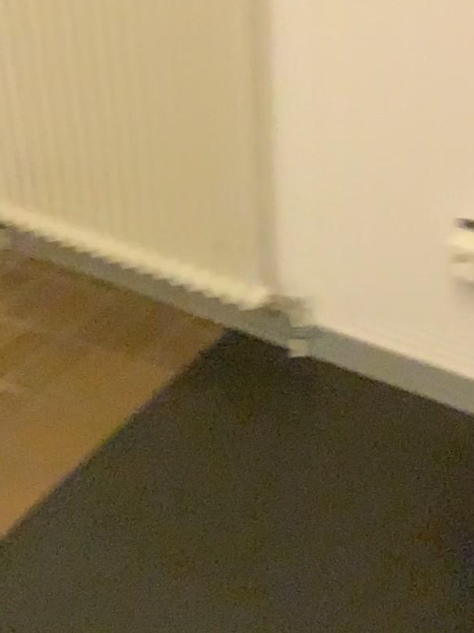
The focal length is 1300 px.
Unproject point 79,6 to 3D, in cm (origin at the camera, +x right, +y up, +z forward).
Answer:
(-31, 61, 255)

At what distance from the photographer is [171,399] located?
2611 mm

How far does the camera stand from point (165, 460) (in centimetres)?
245

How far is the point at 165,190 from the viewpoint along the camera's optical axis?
2.65 m

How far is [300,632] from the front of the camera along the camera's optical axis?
205cm

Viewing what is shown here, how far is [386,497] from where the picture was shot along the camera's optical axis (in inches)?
91.6

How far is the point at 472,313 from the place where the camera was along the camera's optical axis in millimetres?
2423

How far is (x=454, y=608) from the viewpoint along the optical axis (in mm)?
2084

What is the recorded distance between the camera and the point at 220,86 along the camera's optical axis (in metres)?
2.44

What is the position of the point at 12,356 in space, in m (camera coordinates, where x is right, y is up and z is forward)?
(-0.48, -0.09, 2.77)

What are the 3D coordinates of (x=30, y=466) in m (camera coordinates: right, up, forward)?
(-0.39, -0.29, 2.45)

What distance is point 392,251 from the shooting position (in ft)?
8.09
